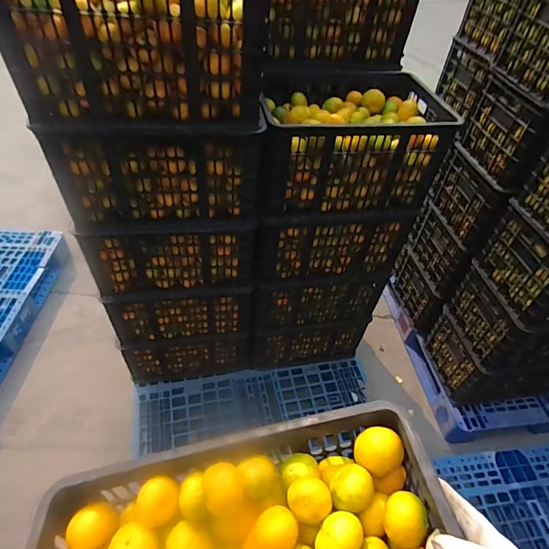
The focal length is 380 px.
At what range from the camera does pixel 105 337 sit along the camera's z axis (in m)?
2.006

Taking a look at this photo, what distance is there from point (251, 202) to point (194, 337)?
27.12 inches

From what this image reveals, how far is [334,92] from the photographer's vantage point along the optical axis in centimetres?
121.5

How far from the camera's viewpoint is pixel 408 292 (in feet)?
6.608

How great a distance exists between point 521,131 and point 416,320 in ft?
3.354

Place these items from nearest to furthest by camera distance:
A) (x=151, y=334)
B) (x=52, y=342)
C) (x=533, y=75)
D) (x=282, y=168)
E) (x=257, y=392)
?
1. (x=282, y=168)
2. (x=533, y=75)
3. (x=151, y=334)
4. (x=257, y=392)
5. (x=52, y=342)

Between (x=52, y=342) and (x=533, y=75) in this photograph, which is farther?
(x=52, y=342)

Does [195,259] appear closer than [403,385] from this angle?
Yes

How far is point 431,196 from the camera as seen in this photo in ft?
5.645

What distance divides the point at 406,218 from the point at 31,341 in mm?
1952

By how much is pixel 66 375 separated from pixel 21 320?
39.4cm

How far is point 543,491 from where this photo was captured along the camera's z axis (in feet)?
4.864

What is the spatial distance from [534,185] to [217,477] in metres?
1.237

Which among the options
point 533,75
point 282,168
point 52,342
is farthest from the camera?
point 52,342

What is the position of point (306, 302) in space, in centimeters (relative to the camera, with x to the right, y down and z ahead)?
(12.2, 10.5, 143.1)

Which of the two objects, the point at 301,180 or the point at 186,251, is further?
the point at 186,251

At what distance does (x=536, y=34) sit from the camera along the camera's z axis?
3.638ft

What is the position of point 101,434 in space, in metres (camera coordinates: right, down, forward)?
(-0.831, 0.768, 1.827)

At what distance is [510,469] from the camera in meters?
1.529

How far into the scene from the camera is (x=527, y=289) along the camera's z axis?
1.233 metres

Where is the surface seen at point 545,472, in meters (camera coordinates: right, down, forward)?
(1.092, 0.796, 1.536)

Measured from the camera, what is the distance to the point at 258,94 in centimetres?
80.8

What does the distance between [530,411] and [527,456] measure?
0.734 feet
